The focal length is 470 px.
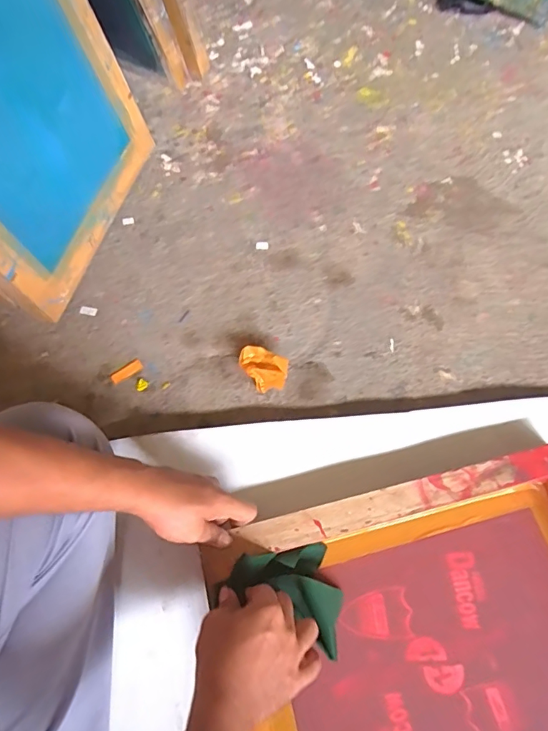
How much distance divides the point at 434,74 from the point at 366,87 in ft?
0.472

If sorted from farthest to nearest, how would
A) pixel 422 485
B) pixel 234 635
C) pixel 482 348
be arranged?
1. pixel 482 348
2. pixel 422 485
3. pixel 234 635

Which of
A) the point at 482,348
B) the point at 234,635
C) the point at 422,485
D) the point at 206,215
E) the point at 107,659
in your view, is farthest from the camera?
the point at 206,215

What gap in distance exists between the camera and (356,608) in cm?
54.5

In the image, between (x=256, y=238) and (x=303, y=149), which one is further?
(x=303, y=149)

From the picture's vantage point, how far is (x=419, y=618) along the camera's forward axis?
0.542 meters

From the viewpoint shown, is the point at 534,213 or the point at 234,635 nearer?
the point at 234,635

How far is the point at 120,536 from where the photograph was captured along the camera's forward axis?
21.41 inches

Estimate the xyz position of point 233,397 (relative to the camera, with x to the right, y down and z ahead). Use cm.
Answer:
(-5.7, 4.5, 66.0)

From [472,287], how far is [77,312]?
60.2cm

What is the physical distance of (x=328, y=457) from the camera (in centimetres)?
61.6

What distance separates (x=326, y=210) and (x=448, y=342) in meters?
0.294

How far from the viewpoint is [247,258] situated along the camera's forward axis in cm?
74.7

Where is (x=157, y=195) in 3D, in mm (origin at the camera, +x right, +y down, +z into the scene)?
(-194, -283, 789)

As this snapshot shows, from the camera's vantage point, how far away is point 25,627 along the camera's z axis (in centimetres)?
43.1

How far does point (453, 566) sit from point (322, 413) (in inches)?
9.51

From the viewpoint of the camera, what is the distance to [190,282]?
2.390 feet

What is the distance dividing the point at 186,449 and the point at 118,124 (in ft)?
1.647

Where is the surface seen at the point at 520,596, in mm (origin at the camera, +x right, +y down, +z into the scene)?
(294, 274, 564)

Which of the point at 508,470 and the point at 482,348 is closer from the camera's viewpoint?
the point at 508,470

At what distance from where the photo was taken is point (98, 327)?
0.698 m

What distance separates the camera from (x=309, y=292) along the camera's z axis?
2.391 feet

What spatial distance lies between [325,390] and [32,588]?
0.410 m
